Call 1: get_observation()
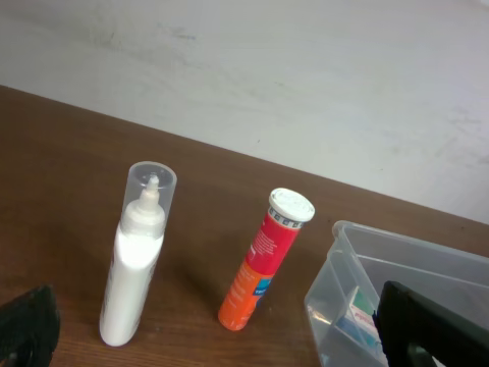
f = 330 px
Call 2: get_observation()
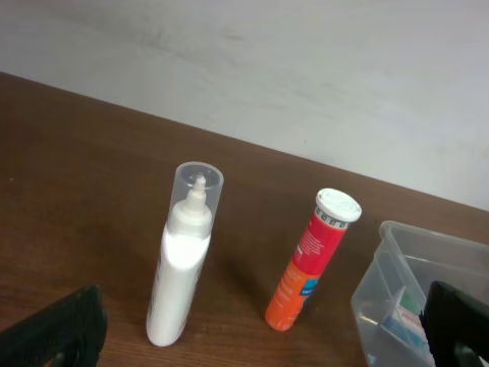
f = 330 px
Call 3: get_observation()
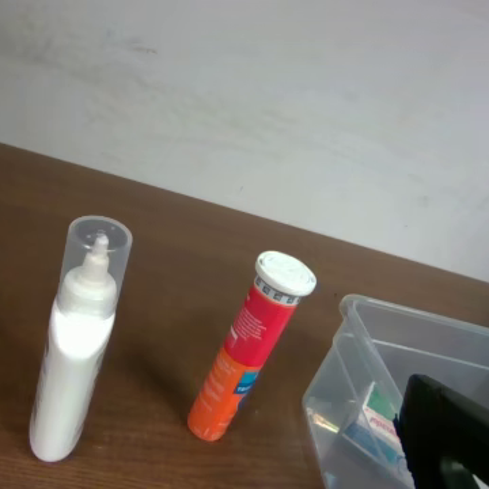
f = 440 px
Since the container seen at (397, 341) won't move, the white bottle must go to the right in the image to meet it.
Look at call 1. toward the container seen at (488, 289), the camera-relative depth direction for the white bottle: farther
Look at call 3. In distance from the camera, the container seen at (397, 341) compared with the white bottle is farther.
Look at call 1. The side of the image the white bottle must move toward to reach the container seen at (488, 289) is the right.
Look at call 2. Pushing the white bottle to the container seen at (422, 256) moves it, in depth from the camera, farther
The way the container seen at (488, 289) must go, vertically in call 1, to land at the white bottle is up.
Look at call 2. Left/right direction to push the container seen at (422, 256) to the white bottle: left.
